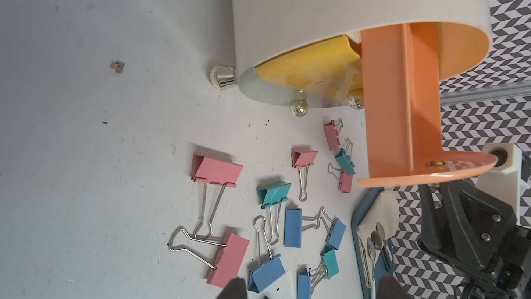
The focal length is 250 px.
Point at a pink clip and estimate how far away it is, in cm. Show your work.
Location: (212, 170)
Edges: (192, 167), (238, 176)
Span in the image = √((238 - 192)² + (176 - 167)²) = 47 px
Actual span ≈ 5.4 cm
Distance = focal length × actual span / span in the image = 250 × 5.4 / 47 = 28.7 cm
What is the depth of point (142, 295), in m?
0.21
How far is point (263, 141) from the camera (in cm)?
35.1
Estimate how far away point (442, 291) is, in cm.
74.3
